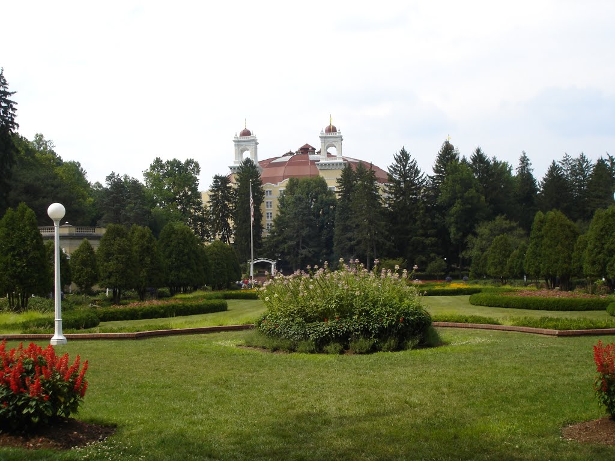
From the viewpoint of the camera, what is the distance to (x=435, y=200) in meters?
68.8

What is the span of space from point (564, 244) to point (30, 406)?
33.8 metres

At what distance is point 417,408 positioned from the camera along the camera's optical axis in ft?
26.1

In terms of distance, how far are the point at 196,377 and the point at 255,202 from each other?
60944 millimetres

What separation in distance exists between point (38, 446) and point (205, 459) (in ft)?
5.21

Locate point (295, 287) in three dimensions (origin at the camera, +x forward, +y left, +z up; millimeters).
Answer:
(14891, 270, -1309)

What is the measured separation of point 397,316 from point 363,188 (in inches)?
1996

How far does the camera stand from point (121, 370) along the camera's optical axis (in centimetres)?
1095

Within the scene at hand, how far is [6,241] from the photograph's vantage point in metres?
24.1

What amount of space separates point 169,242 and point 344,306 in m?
25.9

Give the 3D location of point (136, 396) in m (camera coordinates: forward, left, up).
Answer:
(8.76, 2.32, -2.25)

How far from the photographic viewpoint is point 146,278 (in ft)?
110

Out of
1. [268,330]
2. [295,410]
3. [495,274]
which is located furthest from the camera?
[495,274]

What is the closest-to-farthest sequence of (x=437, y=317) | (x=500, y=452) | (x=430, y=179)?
(x=500, y=452) → (x=437, y=317) → (x=430, y=179)

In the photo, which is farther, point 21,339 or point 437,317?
point 437,317

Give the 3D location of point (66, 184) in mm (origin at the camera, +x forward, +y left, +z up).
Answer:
(57781, 21532, 4113)

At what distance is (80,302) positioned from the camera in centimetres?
3147

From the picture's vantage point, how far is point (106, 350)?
13.5m

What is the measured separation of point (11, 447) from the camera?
5.95 metres

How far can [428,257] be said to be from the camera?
62.1 metres

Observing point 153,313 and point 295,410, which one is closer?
point 295,410

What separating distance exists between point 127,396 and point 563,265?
102 ft

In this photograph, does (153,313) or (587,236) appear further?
(587,236)
